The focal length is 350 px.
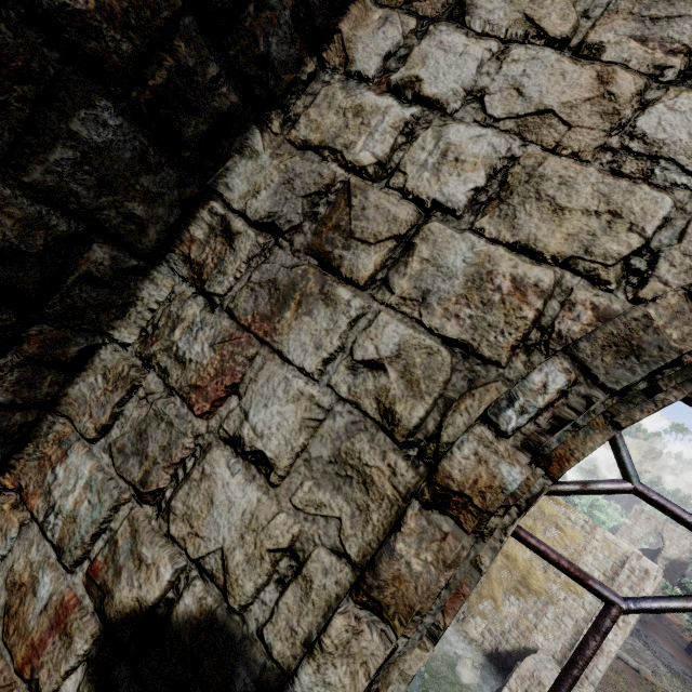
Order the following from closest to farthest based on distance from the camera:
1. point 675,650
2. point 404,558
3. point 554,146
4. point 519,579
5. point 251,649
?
point 404,558 → point 251,649 → point 554,146 → point 519,579 → point 675,650

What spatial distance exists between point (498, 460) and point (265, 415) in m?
0.85

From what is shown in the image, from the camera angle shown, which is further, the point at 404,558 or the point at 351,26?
the point at 351,26

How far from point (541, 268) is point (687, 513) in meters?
0.93

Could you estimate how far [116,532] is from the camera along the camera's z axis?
142 centimetres

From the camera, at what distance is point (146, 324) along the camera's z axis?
1.62 metres

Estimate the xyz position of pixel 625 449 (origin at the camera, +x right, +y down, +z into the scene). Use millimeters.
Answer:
(971, 359, 1202)

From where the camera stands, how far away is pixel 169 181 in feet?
4.75

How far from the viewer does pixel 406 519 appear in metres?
1.08

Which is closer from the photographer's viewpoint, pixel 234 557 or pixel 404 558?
pixel 404 558

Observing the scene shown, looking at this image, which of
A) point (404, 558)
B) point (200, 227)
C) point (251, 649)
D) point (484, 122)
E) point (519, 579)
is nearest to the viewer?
point (404, 558)

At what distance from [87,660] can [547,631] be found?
25.2 metres

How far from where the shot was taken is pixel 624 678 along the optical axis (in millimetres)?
20141

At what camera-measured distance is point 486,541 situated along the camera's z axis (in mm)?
1173

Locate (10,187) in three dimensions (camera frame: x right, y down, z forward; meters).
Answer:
(-1.04, -0.49, 1.07)

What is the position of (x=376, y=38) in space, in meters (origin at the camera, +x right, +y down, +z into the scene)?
(0.15, -1.46, 1.65)

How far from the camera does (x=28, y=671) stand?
4.55ft

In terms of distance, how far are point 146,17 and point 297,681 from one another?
2141 millimetres

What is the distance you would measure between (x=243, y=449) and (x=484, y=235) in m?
1.24

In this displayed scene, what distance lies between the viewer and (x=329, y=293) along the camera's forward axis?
1412 millimetres

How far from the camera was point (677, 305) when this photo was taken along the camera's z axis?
3.38ft

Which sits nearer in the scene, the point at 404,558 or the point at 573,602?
the point at 404,558

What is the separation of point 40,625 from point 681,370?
8.51ft
